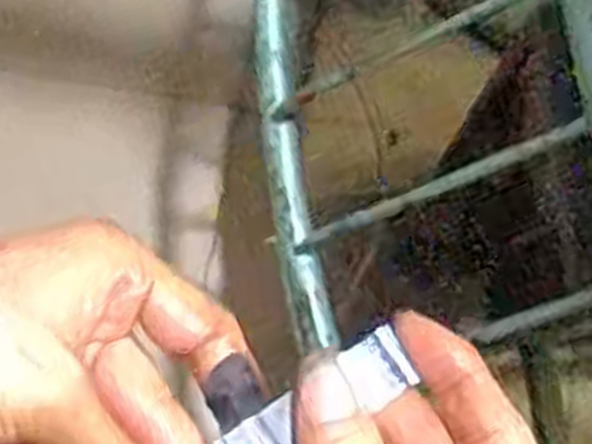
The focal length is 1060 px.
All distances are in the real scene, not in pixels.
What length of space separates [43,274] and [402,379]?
0.110m

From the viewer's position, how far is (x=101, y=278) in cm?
31.4

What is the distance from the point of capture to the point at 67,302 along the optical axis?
0.308 metres

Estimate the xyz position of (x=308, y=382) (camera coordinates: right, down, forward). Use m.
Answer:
(0.004, 0.046, 0.311)

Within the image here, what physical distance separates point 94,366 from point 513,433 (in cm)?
12.6

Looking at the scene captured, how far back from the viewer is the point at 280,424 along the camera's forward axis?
0.320 meters

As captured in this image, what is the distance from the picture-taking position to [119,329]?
1.061 ft

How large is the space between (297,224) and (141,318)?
0.952 feet

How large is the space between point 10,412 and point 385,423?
10.8cm

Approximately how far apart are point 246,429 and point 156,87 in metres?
1.331

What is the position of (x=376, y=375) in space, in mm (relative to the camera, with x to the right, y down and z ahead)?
(24, 46, 323)

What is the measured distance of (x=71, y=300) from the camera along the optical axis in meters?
0.309

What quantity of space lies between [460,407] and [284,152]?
32.7 centimetres

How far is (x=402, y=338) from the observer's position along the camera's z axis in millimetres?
322

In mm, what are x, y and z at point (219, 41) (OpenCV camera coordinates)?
(-116, -272, 1577)

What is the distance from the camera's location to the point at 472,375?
0.308 metres

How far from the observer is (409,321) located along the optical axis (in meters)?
0.324

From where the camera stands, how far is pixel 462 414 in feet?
1.004
